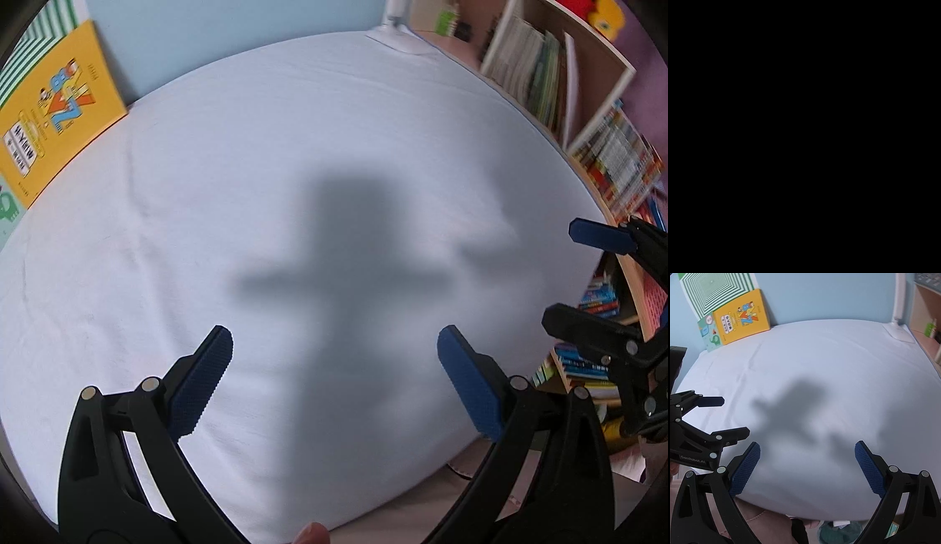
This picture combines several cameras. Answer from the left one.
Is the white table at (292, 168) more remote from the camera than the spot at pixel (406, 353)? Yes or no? yes
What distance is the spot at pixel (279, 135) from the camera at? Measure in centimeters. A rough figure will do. 26 centimeters
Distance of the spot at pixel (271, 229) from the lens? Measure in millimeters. 216 millimeters
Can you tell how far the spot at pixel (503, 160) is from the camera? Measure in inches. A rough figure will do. 11 inches
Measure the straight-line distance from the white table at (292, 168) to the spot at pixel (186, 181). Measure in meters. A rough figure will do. 0.12 meters
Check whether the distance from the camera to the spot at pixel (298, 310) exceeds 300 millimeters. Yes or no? no
